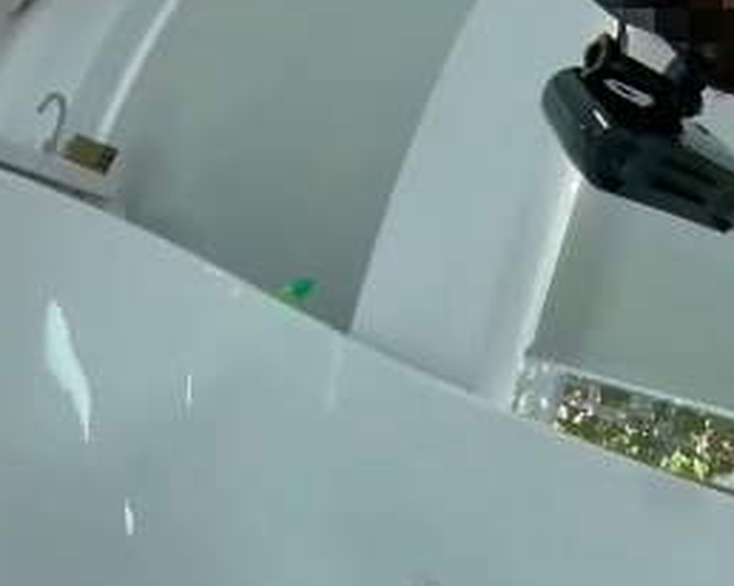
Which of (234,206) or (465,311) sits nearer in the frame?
(465,311)

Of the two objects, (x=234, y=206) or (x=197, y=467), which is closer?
(x=197, y=467)

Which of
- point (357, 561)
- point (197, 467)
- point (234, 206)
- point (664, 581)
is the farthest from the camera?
point (234, 206)

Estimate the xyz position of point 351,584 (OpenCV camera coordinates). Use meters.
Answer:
(-0.042, 0.307, 0.426)

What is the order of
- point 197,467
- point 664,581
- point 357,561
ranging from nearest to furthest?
point 664,581
point 357,561
point 197,467

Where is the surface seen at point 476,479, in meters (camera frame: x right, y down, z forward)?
(0.095, 0.177, 0.384)

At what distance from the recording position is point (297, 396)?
541 millimetres

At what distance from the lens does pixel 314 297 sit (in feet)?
2.925

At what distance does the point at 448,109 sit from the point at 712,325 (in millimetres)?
503

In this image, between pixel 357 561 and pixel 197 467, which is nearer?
pixel 357 561

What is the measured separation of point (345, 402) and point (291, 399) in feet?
0.256

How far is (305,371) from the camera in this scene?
21.61 inches

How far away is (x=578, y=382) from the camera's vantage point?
0.594 metres

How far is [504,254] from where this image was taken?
0.534 m

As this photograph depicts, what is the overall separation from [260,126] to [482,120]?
0.664 metres

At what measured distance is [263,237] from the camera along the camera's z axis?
100.6cm

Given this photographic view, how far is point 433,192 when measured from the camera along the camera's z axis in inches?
24.19

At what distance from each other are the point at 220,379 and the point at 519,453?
1.332 ft

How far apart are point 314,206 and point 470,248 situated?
469mm

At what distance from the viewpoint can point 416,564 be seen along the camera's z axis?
0.391 meters

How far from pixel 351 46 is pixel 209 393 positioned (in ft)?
2.704

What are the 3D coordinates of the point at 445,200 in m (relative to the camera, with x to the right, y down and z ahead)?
(0.098, -0.126, 0.601)

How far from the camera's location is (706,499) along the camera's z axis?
0.250 meters
